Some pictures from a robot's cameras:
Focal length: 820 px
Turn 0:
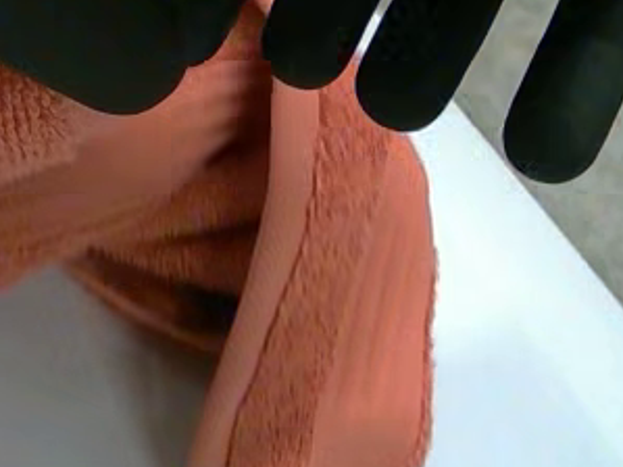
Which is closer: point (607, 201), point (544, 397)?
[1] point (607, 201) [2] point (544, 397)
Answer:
[2] point (544, 397)
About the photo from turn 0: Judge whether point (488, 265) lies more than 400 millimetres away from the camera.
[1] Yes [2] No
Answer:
[1] Yes
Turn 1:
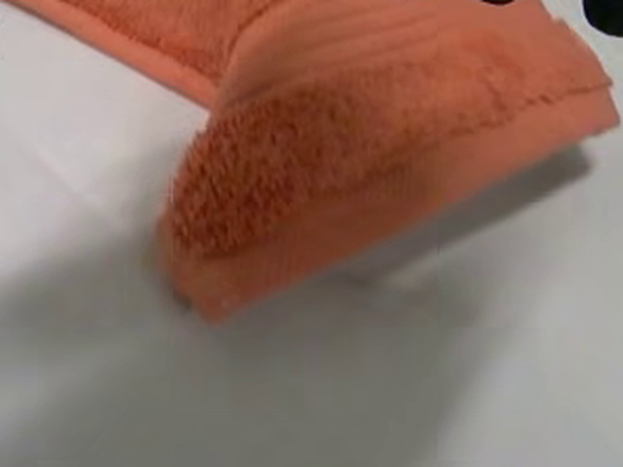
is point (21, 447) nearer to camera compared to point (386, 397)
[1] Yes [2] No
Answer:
[1] Yes
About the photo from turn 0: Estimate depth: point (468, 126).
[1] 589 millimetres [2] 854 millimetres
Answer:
[1] 589 millimetres
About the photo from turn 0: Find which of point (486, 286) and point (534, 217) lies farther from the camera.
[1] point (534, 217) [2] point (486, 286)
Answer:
[1] point (534, 217)
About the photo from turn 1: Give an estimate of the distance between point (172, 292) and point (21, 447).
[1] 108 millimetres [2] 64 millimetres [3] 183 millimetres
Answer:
[2] 64 millimetres
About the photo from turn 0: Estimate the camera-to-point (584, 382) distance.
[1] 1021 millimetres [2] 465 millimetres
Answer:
[2] 465 millimetres
